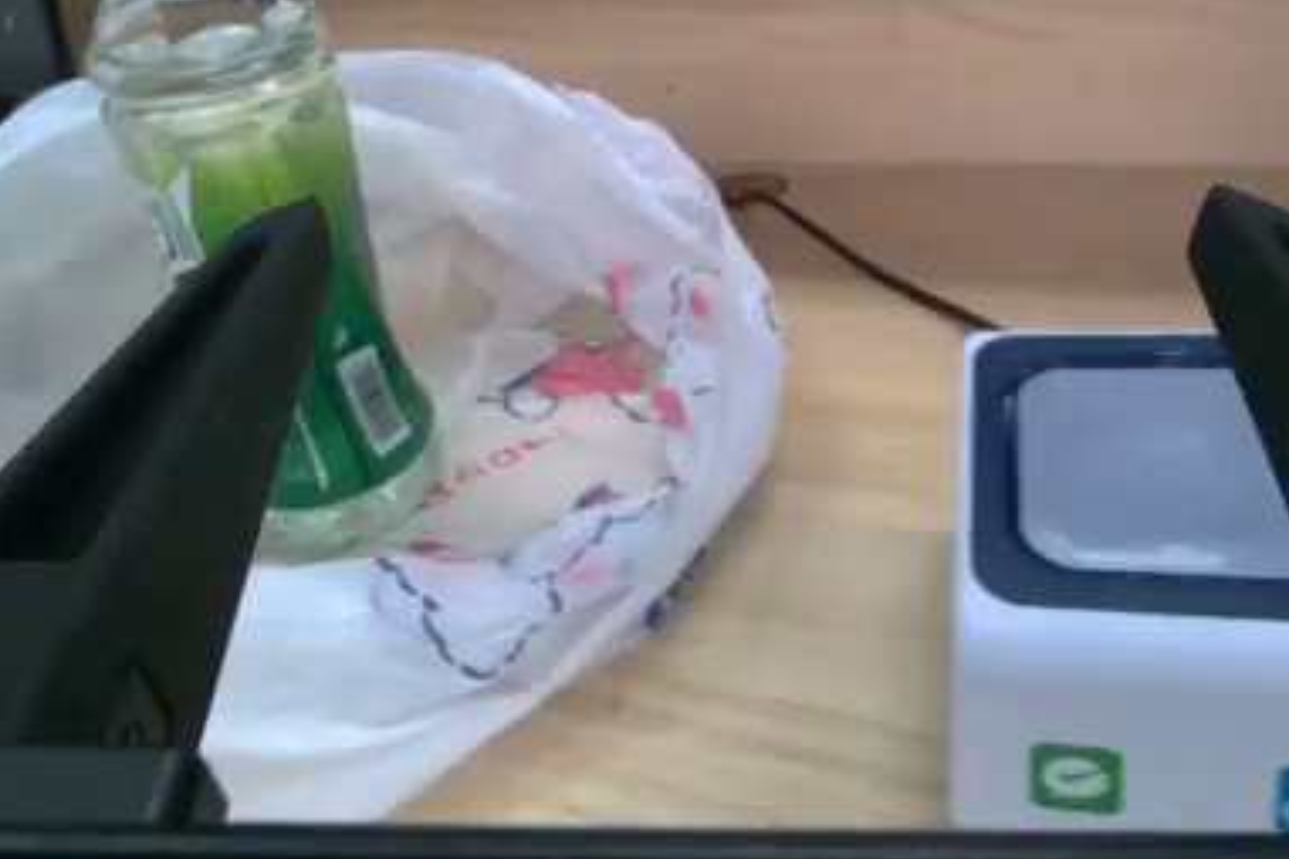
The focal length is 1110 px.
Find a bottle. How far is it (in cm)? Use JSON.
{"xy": [208, 55], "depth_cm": 30.1}
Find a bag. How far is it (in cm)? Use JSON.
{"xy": [576, 289], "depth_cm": 45.7}
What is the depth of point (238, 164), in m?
0.313
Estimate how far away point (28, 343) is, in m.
0.376
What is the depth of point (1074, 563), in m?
0.231
